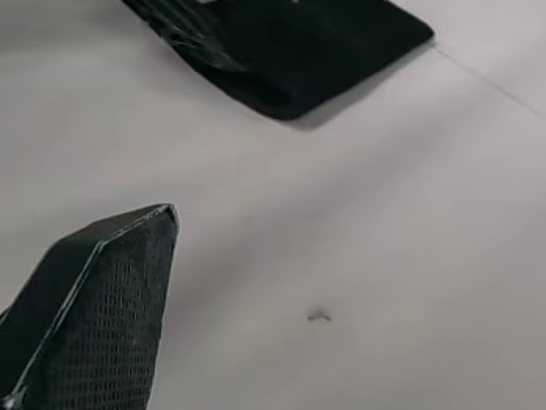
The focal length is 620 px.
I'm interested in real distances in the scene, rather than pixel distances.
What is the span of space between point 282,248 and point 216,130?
0.249 ft

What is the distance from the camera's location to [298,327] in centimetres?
20.5

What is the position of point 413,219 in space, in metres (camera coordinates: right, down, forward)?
(0.060, 0.006, 0.256)

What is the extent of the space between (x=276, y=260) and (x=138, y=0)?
146mm

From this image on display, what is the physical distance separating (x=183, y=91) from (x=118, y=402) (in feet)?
0.781

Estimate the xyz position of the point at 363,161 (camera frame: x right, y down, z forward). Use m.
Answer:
(0.042, -0.020, 0.283)

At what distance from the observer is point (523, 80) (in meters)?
0.367

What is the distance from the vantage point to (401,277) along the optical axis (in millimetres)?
229

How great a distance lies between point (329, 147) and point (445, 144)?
2.47 inches

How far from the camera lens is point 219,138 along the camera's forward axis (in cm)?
27.8

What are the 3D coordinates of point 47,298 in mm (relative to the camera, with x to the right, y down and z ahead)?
(-24, 10, 69)

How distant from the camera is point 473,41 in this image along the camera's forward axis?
0.393 m

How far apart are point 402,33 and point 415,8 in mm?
53

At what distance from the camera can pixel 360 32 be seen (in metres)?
0.357

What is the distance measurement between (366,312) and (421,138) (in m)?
0.122

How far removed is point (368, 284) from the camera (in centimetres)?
22.4

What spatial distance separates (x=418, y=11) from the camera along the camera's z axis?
0.409 m

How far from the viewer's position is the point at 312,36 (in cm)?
34.5
